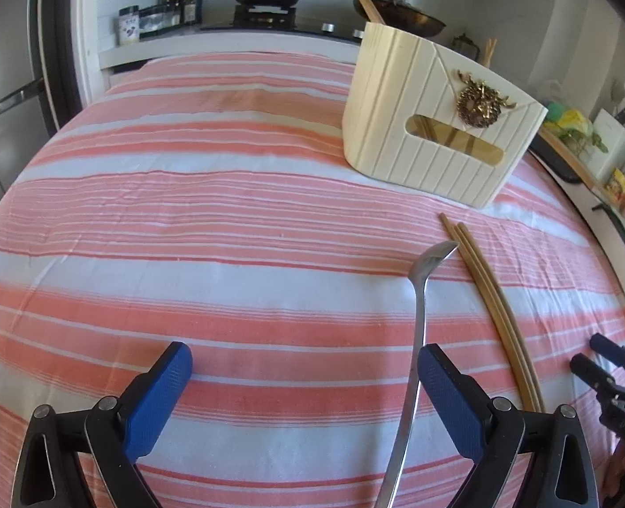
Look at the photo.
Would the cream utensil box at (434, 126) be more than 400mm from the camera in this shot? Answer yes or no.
No.
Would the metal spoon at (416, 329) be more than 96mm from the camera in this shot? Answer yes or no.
Yes.
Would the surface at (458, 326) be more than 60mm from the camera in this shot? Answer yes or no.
Yes.
